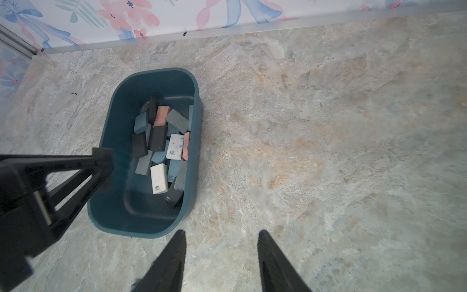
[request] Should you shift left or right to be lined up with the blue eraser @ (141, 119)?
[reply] Left
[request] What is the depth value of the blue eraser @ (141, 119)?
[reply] Around 31.7 centimeters
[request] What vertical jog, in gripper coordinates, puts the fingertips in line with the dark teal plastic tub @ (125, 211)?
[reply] 13.4 centimeters down
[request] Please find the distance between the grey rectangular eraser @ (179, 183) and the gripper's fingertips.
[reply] Around 17.1 centimeters
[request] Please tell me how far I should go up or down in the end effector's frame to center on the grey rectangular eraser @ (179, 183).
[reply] 7.2 centimeters down
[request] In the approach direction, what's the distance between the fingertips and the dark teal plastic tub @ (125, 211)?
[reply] Around 14.4 centimeters
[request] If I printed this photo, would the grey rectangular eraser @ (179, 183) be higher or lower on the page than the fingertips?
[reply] Higher
